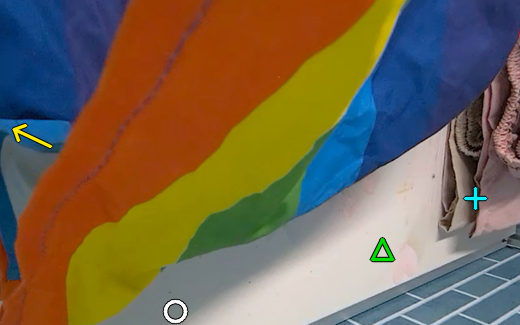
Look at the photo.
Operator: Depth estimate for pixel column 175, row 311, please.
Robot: The camera is 357 millimetres from pixel column 175, row 311.
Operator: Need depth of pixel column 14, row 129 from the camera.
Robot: I'd say 239 millimetres.
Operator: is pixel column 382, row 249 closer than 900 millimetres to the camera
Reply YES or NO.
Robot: YES
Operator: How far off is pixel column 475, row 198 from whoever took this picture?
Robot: Close to 604 millimetres.
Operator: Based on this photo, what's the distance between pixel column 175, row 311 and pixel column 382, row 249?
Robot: About 281 millimetres apart.
